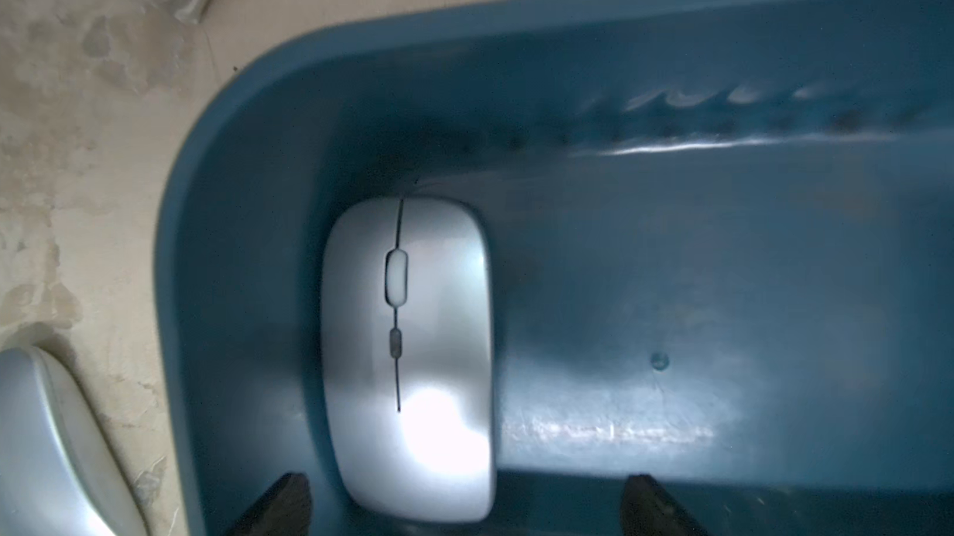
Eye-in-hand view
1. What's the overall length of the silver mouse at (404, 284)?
4 inches
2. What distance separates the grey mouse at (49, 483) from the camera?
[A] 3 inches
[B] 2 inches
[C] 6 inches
[C] 6 inches
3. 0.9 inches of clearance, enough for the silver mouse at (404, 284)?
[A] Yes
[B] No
[B] No
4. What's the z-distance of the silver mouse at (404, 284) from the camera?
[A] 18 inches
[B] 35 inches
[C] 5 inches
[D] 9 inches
[C] 5 inches
